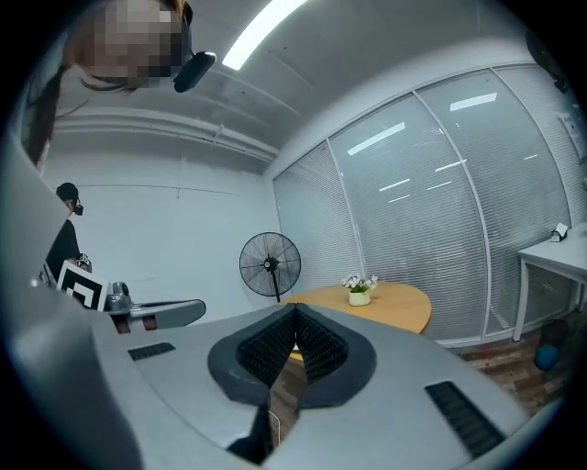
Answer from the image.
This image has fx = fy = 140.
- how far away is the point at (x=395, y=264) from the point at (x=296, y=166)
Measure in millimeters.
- Around 1665 mm.
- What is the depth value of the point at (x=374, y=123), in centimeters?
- I'd estimate 106.0 cm.
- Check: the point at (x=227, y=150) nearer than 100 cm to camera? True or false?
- False
